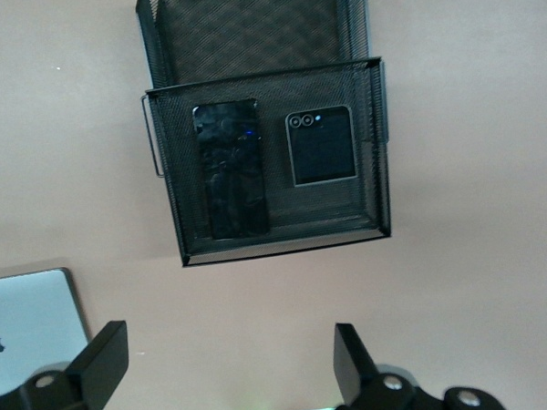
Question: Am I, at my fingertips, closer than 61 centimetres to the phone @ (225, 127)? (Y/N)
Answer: Y

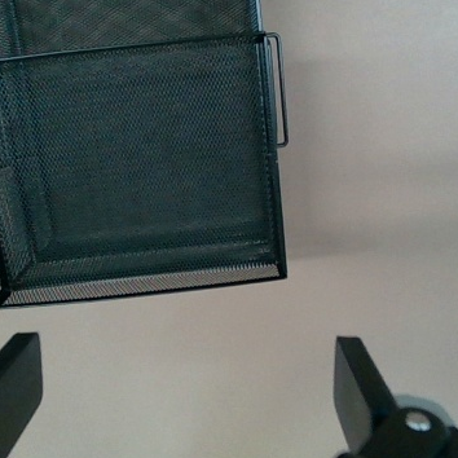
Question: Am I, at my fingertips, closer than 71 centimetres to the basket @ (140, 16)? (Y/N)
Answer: Y

